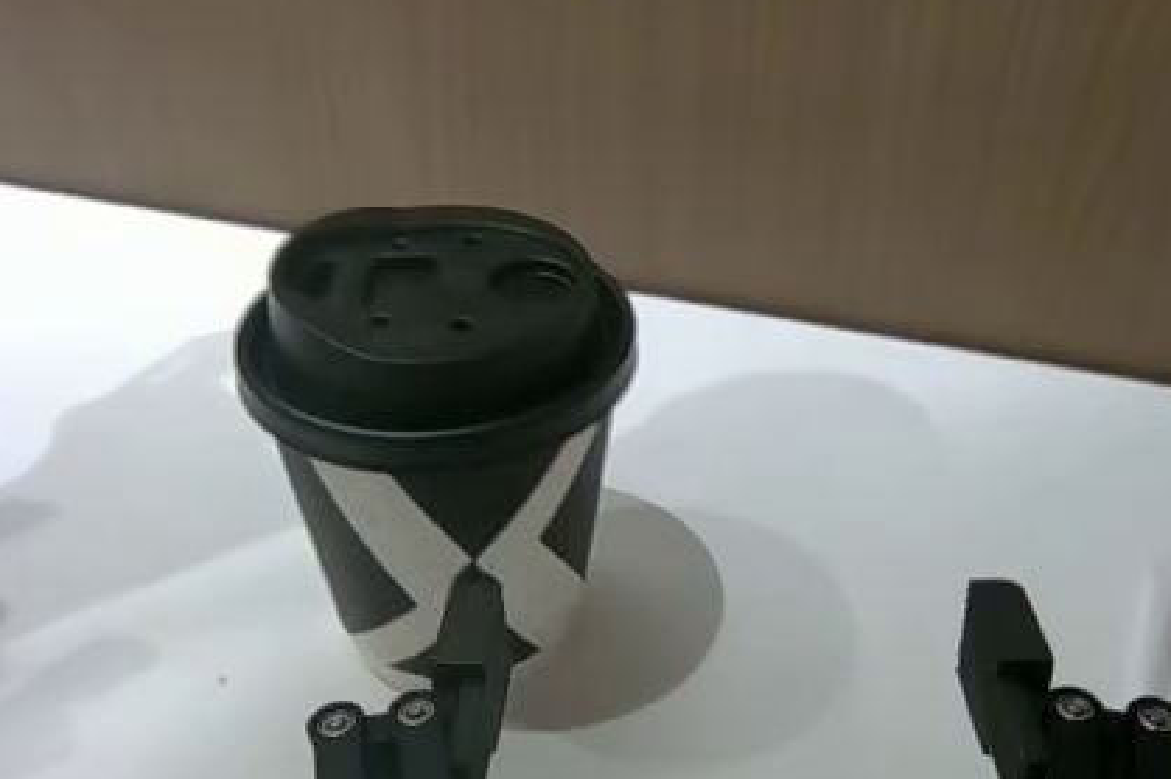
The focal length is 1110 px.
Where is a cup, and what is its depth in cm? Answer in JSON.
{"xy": [432, 357], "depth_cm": 21.0}
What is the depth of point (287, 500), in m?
0.330
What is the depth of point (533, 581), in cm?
25.3
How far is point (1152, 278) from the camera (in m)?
0.374
